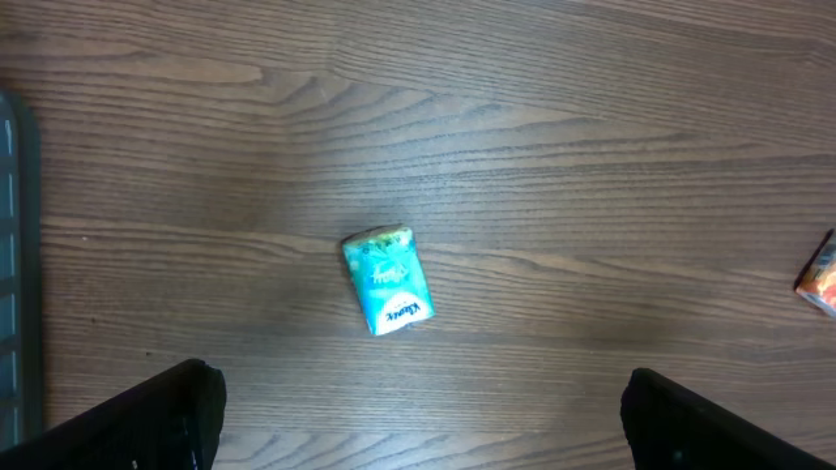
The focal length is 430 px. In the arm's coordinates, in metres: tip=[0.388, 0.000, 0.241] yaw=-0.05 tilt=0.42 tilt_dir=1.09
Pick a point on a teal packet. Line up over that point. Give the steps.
Teal packet: pixel (379, 250)
Where the gripper would land: (362, 260)
Gap right in the image ≈ 0.013 m
Gap up in the image ≈ 0.009 m
Image right, in the arm's axes = (cos(yaw), sin(yaw)) = (cos(-0.05), sin(-0.05)) = (0.999, -0.050)
Image up, in the arm's axes = (-sin(yaw), cos(yaw)) = (0.050, 0.999)
Move = gap right × image right + gap up × image up = 0.013 × (0.999, -0.050) + 0.009 × (0.050, 0.999) = (0.013, 0.008) m
Goal = tip + move = (0.388, 0.000) + (0.013, 0.008) = (0.401, 0.008) m
Length of the move = √(0.013² + 0.008²) = 0.015 m
Lined up before moving (within 0.02 m)? 0.015 < 0.02, so yes
